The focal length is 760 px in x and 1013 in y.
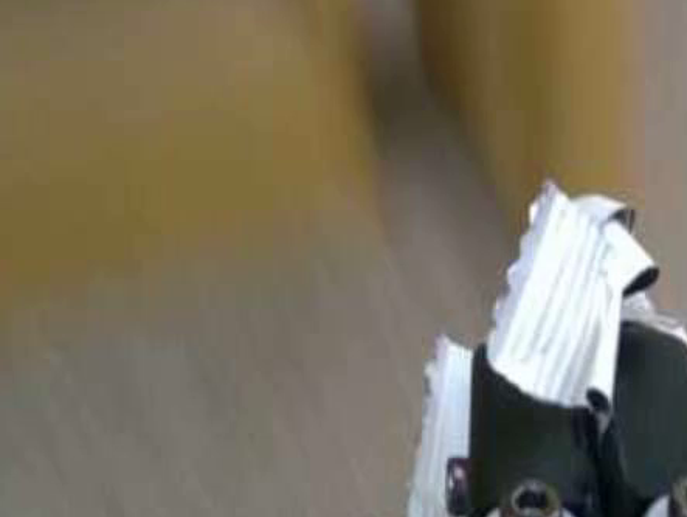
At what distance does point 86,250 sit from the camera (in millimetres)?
514

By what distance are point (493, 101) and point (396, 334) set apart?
142 millimetres

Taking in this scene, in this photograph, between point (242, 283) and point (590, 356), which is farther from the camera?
point (242, 283)

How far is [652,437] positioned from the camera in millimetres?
104

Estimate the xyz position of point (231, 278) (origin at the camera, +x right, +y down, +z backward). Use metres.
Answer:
(-0.075, 0.011, -0.557)

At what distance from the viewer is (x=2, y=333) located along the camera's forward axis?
535 millimetres

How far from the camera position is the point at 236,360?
501 millimetres

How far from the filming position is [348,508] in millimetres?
397

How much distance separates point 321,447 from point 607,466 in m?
0.34

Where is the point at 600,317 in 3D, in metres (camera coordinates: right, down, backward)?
(0.042, 0.007, -0.119)

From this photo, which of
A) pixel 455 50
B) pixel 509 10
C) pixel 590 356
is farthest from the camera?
pixel 455 50

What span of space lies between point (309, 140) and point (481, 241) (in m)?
0.14

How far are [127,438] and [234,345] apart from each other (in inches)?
3.08

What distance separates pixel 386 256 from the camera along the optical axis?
1.817ft

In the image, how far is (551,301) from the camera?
123 mm

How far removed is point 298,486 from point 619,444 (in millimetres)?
326

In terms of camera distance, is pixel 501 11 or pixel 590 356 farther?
pixel 501 11

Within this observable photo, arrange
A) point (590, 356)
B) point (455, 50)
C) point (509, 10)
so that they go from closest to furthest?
1. point (590, 356)
2. point (509, 10)
3. point (455, 50)

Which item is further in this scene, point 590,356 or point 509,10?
point 509,10

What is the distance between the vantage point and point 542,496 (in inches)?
3.80

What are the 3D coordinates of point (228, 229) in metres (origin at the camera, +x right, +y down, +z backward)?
(-0.073, -0.014, -0.532)

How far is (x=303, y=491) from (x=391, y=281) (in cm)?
15.8

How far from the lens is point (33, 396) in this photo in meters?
0.51
